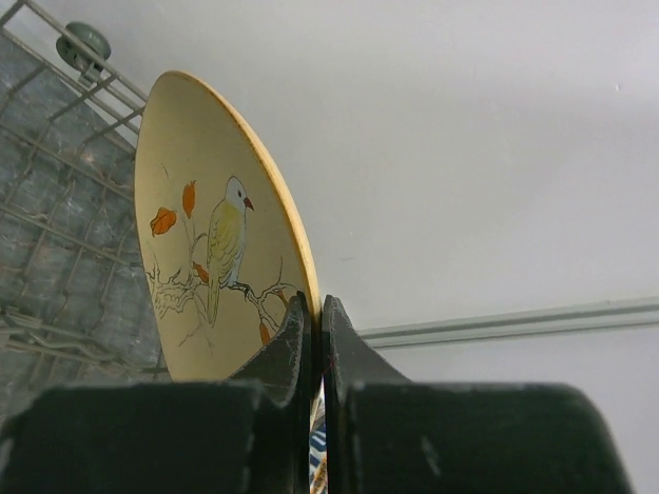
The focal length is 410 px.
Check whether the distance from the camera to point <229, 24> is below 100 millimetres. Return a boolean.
false

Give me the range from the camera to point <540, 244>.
484 millimetres

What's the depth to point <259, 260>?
190 millimetres

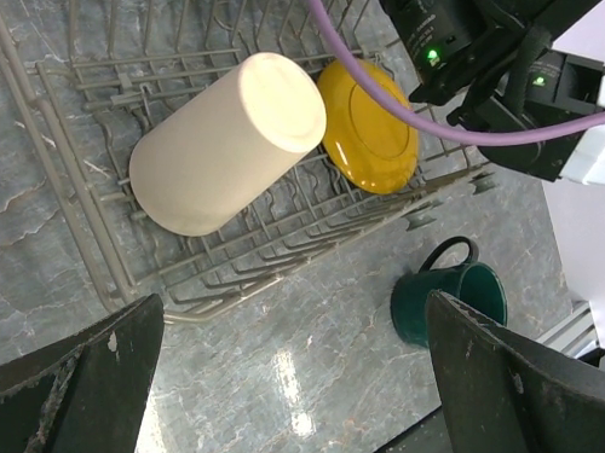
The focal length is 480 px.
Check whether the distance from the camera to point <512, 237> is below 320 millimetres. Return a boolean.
false

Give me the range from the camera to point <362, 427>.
446 millimetres

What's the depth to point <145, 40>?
372 millimetres

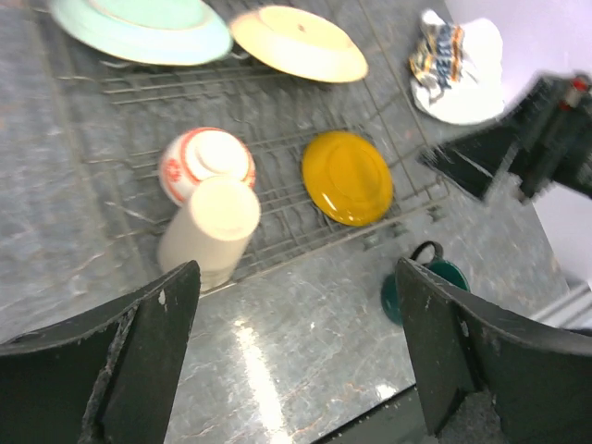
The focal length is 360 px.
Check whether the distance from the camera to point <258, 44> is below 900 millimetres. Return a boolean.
true

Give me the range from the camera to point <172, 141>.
453 millimetres

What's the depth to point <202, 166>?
390 millimetres

